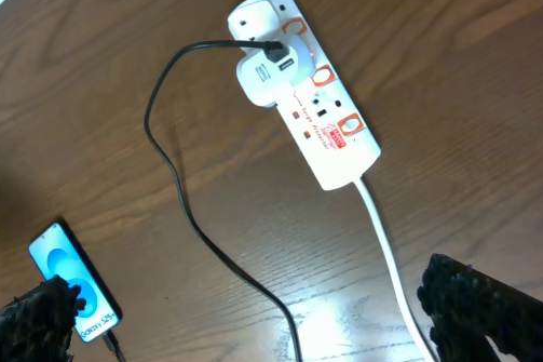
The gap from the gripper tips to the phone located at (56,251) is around 44.9 cm.
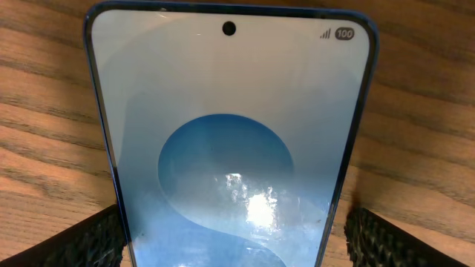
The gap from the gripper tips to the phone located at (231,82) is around 5.5 cm.
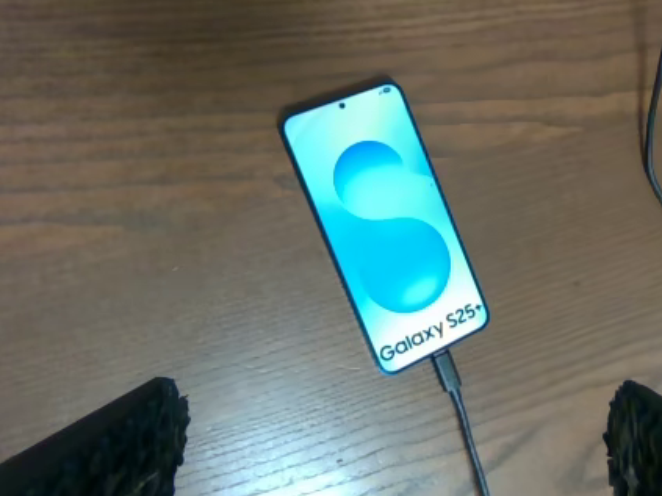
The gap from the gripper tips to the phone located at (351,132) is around 21.3 cm.
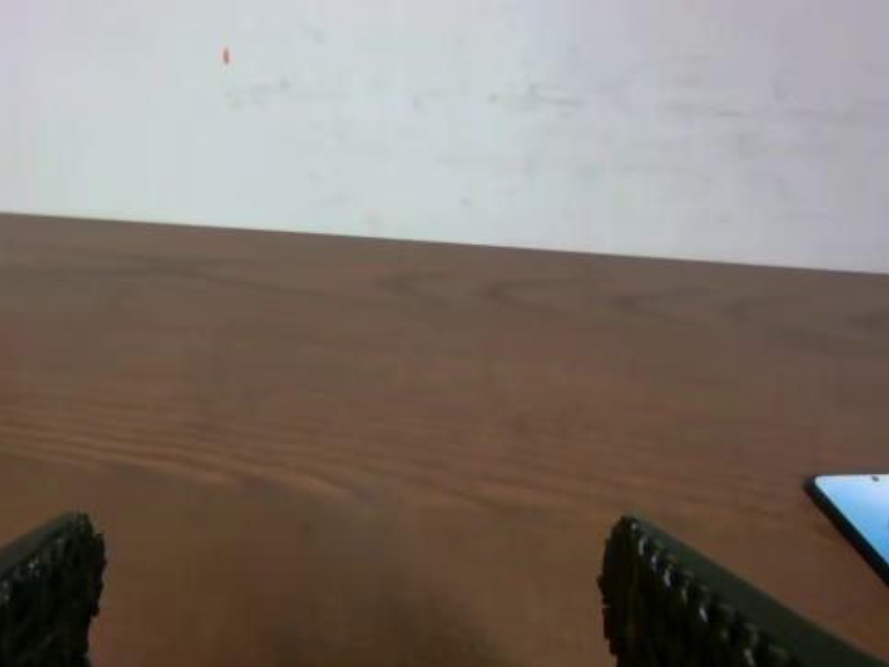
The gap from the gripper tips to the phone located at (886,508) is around 35.2 cm.
